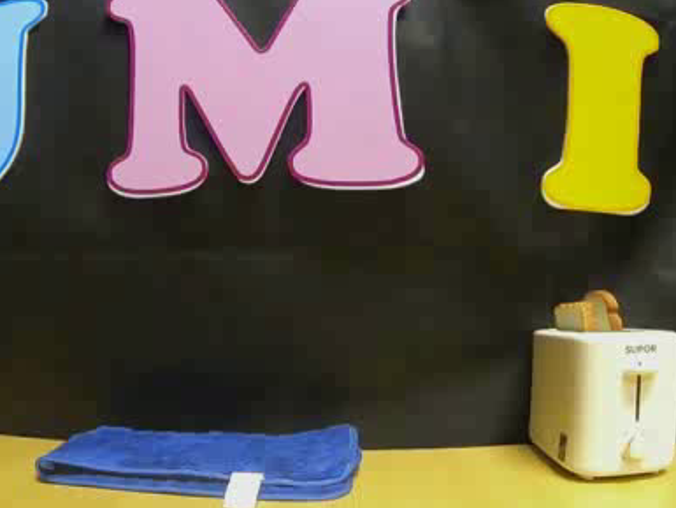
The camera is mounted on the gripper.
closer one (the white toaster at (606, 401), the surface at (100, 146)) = white toaster at (606, 401)
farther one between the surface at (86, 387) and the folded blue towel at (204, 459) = surface at (86, 387)
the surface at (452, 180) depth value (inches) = 28
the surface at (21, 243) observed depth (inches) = 27
